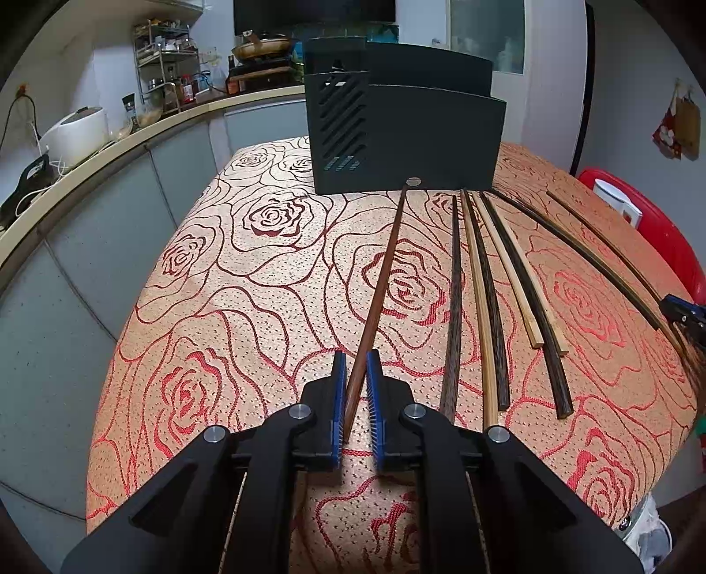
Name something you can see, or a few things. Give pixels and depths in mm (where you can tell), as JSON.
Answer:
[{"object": "black utensil holder", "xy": [411, 137], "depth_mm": 231}, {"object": "kitchen counter", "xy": [110, 145]}, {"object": "rose-patterned tablecloth", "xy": [247, 273], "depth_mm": 185}, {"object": "reddish-brown chopstick", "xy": [384, 273], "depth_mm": 180}]

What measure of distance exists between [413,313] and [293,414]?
0.10m

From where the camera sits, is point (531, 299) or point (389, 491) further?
point (531, 299)

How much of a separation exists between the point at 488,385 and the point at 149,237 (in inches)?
31.97

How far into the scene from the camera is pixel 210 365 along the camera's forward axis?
13.2cm

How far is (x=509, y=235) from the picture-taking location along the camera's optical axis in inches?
8.20

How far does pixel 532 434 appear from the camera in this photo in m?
0.10

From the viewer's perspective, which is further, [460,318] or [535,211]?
[535,211]

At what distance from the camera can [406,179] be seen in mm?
267

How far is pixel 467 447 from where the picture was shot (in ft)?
0.21

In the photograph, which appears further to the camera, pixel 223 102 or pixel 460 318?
pixel 223 102

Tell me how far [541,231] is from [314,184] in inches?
9.94

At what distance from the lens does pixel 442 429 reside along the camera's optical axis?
0.07m

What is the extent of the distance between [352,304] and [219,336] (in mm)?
82

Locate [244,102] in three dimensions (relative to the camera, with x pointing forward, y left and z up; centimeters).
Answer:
(83.1, 43.4, 76.3)

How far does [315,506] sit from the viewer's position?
8.4cm

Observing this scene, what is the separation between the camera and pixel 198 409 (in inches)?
4.44

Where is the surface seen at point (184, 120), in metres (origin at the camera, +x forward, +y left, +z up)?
(0.667, 0.584, 0.598)
